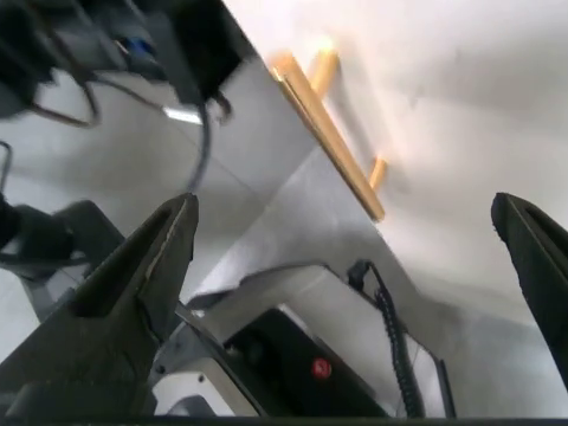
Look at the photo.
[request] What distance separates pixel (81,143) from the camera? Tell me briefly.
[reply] Around 25.8 inches.
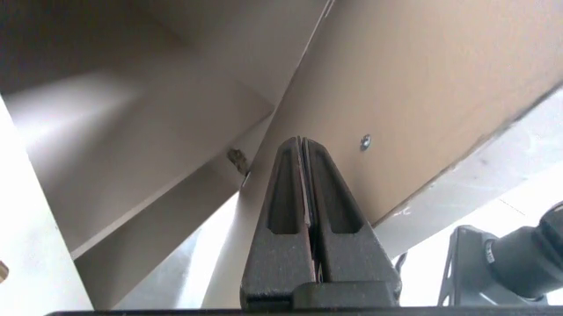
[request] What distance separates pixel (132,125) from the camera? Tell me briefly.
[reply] Around 14.7 inches.
